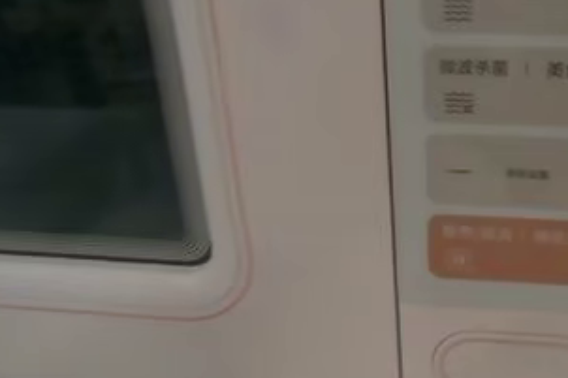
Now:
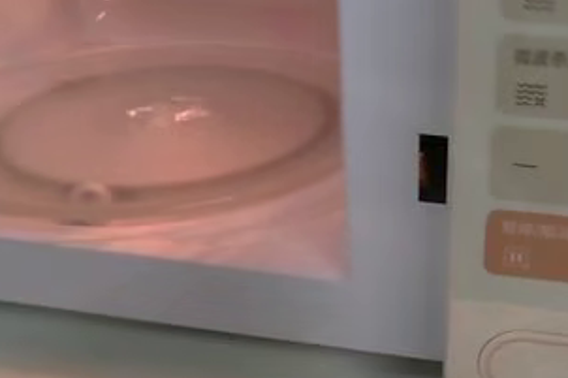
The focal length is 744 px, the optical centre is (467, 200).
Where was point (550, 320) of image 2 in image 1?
[497, 319]
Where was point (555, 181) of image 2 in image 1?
[490, 184]
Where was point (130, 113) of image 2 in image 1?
hidden
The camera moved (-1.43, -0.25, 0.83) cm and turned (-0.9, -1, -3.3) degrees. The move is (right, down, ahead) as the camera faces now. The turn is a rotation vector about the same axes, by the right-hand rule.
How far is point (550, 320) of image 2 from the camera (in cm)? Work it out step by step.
Same point in image 1: (497, 319)
Lens distortion: small
Corrected for the turn = (497, 319) rotated by (0.9, 1, 3.3) degrees = (503, 309)
Parallax in x = 503 − 550 = -47 px
Pixels from centre = 503 − 467 = 36 px
Depth = (focal length × move right − pixels from centre × move ahead) / parallax = (744 × (-1.43) − 36 × 0.83) / (-47) = (-1063.92 − 29.88) / (-47) = -1093.8 / (-47) = 23.3 cm
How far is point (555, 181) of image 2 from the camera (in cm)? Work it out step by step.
Same point in image 1: (490, 184)
Lens distortion: small
Corrected for the turn = (490, 184) rotated by (0.9, 1, 3.3) degrees = (504, 174)
Parallax in x = 504 − 555 = -51 px
Pixels from centre = 504 − 467 = 37 px
Depth = (focal length × move right − pixels from centre × move ahead) / parallax = (744 × (-1.43) − 37 × 0.83) / (-51) = (-1063.92 − 30.71) / (-51) = -1094.63 / (-51) = 21.5 cm
